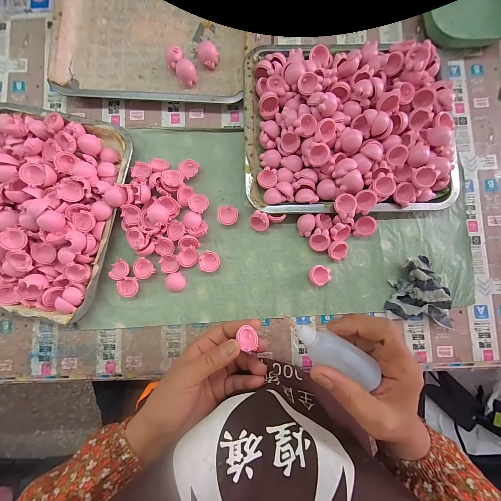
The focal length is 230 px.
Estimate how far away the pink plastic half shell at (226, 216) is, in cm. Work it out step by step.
Edge pixels: (217, 215), (238, 215)
Actual size ≈ 3.2 cm
Size in the image = 238 - 217 = 21 px
Distance = focal length × actual size / size in the image = 230 × 3.2 / 21 = 35.0 cm
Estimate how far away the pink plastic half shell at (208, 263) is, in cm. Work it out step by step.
Edge pixels: (209, 251), (209, 272)
Actual size ≈ 3.2 cm
Size in the image = 272 - 251 = 21 px
Distance = focal length × actual size / size in the image = 230 × 3.2 / 21 = 35.0 cm
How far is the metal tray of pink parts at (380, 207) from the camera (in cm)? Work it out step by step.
Edge pixels: (245, 159), (458, 159)
Actual size ≈ 31.2 cm
Size in the image = 458 - 245 = 213 px
Distance = focal length × actual size / size in the image = 230 × 31.2 / 213 = 33.7 cm
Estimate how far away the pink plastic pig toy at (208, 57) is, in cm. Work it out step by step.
Edge pixels: (208, 40), (208, 69)
Actual size ≈ 4.5 cm
Size in the image = 69 - 40 = 29 px
Distance = focal length × actual size / size in the image = 230 × 4.5 / 29 = 35.7 cm
